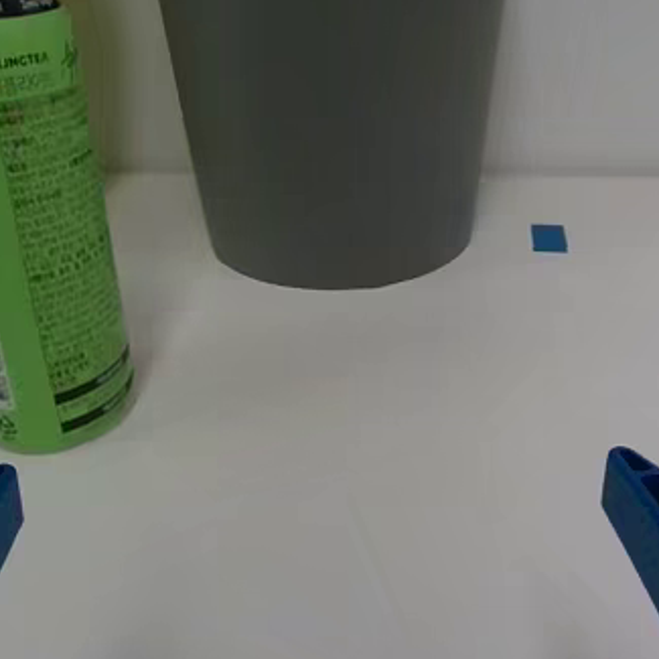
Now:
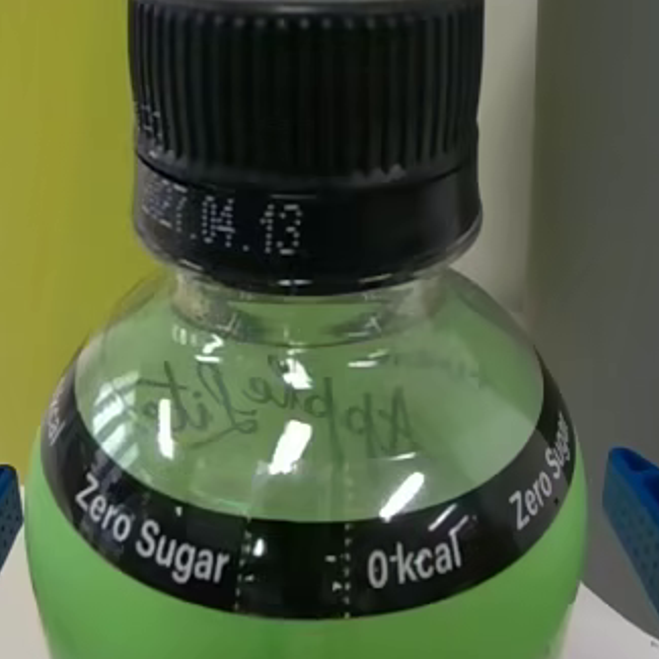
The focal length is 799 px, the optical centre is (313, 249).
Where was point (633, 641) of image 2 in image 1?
[262, 289]
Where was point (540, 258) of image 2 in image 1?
[175, 78]
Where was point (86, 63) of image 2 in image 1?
out of view
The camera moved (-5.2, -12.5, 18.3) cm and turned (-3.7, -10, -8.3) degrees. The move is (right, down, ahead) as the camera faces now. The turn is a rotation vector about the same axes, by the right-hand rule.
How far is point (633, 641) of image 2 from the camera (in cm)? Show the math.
In image 1: (262, 289)
Lens distortion: small
Corrected for the turn = (262, 289) rotated by (3.7, 10, 8.3) degrees = (400, 240)
Parallax in y = 240 − 641 = -401 px
Pixels from centre = 240 − 249 = -9 px
Depth = (focal length × move down − pixels from centre × move ahead) ÷ parallax = (799 × (-12.5) − (-9) × 18.3) ÷ (-401) = (-9987.5 − (-164.7)) ÷ (-401) = -9822.8 ÷ (-401) = 24.5 cm
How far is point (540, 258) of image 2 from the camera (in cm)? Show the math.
In image 1: (175, 78)
Lens distortion: small
Corrected for the turn = (175, 78) rotated by (3.7, 10, 8.3) degrees = (344, 17)
Parallax in y = 17 − 258 = -241 px
Pixels from centre = 17 − 249 = -232 px
Depth = (focal length × move down − pixels from centre × move ahead) ÷ parallax = (799 × (-12.5) − (-232) × 18.3) ÷ (-241) = (-9987.5 − (-4245.6)) ÷ (-241) = -5741.9 ÷ (-241) = 23.8 cm
